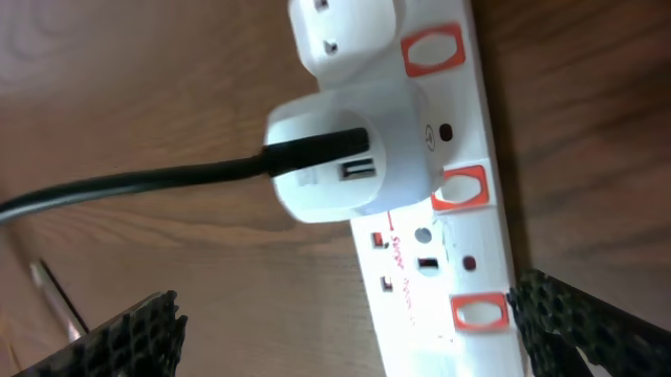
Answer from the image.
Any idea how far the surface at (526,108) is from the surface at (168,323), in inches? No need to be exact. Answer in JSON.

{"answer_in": 6}

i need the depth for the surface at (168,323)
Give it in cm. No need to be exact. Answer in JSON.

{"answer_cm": 9}

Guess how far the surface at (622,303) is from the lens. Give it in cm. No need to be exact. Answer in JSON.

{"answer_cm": 14}

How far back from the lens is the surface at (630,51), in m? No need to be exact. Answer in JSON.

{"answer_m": 0.12}

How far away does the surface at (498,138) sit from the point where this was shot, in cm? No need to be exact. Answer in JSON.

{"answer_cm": 14}

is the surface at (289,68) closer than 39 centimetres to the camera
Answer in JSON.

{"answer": true}

